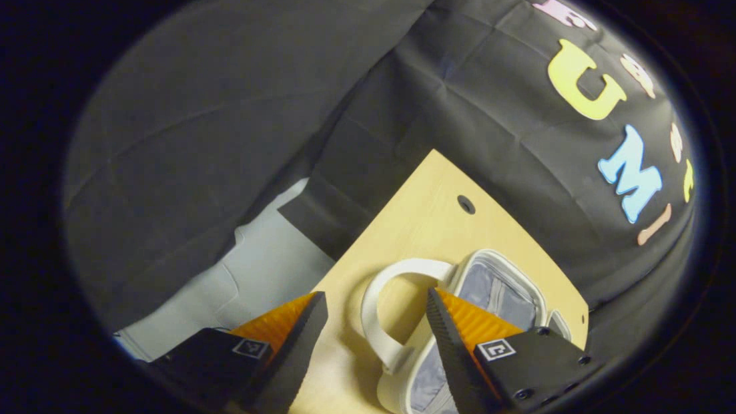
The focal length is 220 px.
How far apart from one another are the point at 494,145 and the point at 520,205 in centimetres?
29.3

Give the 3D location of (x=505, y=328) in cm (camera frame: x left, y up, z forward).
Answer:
(-7.0, -7.2, 7.6)

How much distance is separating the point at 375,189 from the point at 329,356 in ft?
2.872

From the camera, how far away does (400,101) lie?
0.772 m

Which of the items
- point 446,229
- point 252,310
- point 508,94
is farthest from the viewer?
point 252,310

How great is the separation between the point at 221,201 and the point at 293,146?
1.174 feet

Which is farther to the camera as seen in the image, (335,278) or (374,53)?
(374,53)

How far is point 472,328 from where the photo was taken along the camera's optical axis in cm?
8.4

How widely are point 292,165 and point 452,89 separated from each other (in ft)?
2.489

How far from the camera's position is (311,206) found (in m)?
1.172

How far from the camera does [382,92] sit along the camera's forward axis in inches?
31.10

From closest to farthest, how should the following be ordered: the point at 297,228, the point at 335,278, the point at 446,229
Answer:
the point at 335,278
the point at 446,229
the point at 297,228

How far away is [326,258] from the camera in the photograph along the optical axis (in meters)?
1.033

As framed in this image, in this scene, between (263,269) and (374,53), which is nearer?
(374,53)

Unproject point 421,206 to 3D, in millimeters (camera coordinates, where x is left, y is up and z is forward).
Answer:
(-110, 1, 429)

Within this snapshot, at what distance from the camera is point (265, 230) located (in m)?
0.975

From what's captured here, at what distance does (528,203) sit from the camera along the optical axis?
676mm

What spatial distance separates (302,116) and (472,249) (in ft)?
2.295

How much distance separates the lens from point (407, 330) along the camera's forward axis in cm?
23.3

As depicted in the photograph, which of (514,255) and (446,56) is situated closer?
(514,255)

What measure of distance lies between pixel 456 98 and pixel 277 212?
103.0 cm

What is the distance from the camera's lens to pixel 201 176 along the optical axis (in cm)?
47.0

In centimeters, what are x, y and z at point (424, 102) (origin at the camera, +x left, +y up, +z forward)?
(-21.6, 46.9, 72.8)
